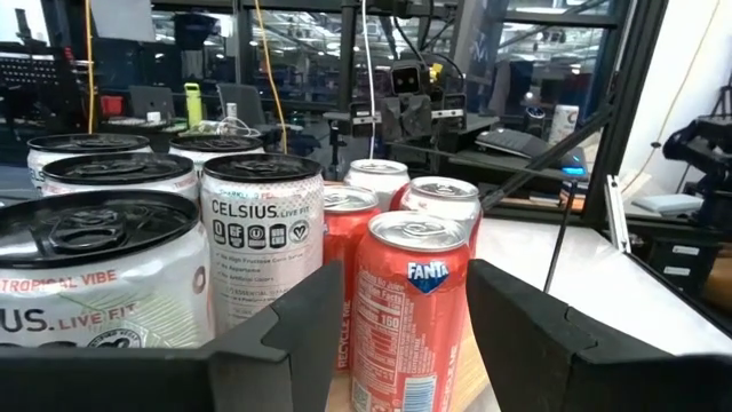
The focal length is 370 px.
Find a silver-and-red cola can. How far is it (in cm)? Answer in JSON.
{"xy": [443, 196], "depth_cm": 27.2}
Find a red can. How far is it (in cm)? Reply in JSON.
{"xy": [413, 255], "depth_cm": 18.1}
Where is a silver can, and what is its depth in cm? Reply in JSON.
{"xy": [260, 188], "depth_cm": 15.4}
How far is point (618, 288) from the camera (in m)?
0.493
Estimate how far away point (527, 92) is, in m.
3.405
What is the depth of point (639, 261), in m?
0.584
